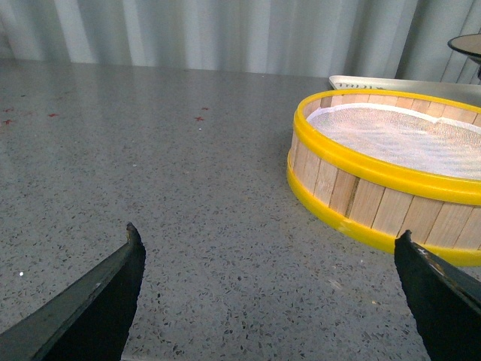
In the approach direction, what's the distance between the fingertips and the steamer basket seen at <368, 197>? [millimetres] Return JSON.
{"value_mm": 101}
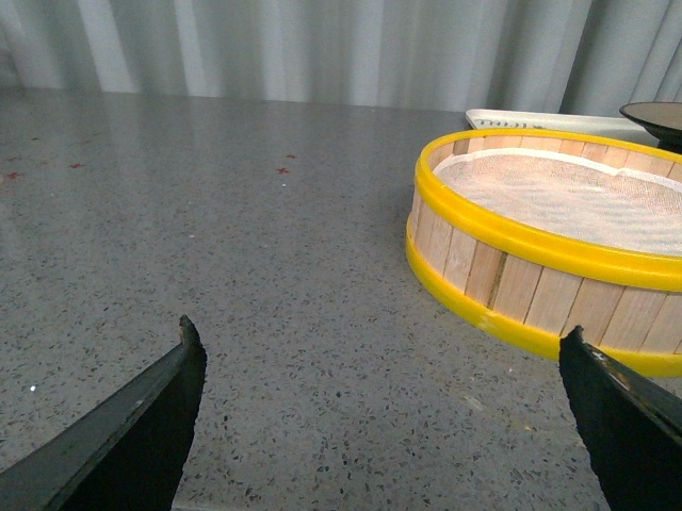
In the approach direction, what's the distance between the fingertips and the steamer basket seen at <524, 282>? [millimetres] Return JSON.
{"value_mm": 101}
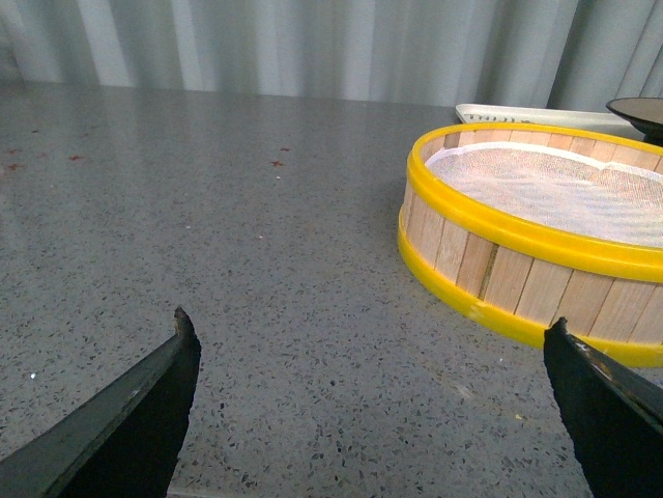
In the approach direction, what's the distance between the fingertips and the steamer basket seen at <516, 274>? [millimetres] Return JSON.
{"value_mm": 99}
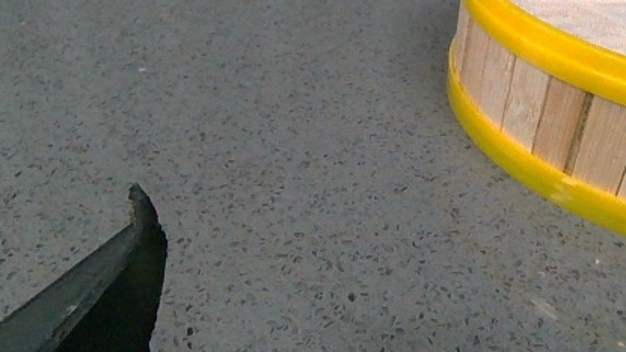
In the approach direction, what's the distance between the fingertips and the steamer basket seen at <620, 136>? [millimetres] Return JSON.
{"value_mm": 99}
